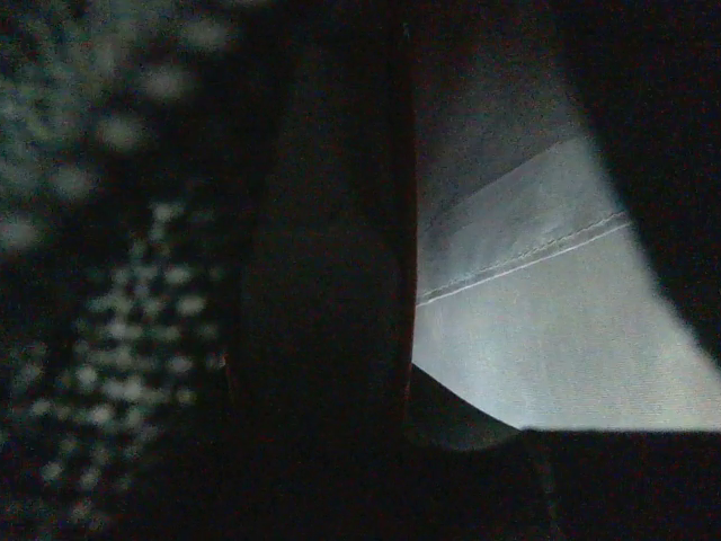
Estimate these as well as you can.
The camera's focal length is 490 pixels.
Pixel x=436, y=310: less than 60 centimeters from camera? Return JSON. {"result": true}
Between pixel x=448, y=267 and pixel x=585, y=130, what's the distance (cm)? Return JSON. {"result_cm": 10}
What's the depth to pixel x=569, y=262 (cm)? Return JSON. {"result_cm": 18}
Along the viewing direction, how far away is pixel x=595, y=100 (cm)? Return JSON. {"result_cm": 16}
depth from camera for pixel x=448, y=267
(Unit: cm) Return JSON. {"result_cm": 25}
